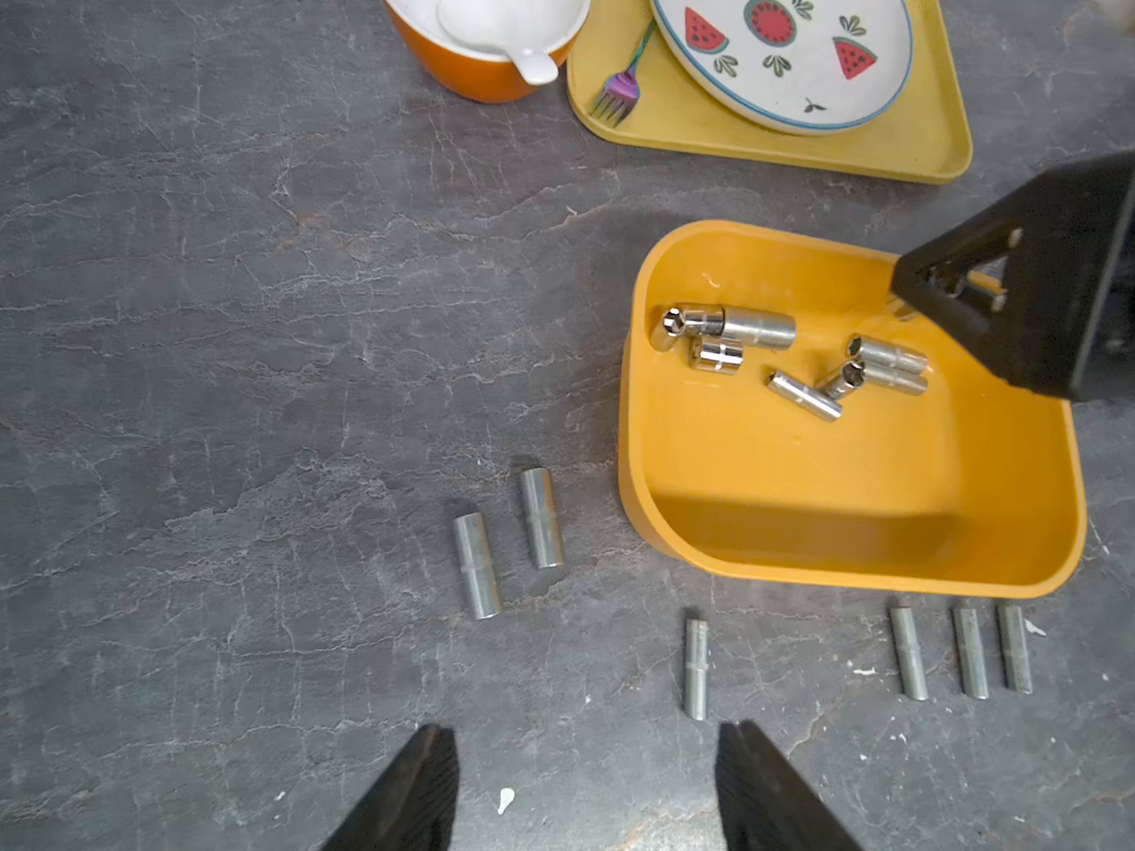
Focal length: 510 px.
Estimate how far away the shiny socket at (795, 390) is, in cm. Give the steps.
Actual size ≈ 4.7 cm
Opposite edges: (771, 377), (840, 416)
Size in the image = sqrt((840 - 771)^2 + (416 - 377)^2) = 79 px
Distance = focal length * actual size / size in the image = 510 * 4.7 / 79 = 30.3 cm
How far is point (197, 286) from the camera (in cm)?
26.1
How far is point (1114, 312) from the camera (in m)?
0.151
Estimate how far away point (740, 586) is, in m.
0.283
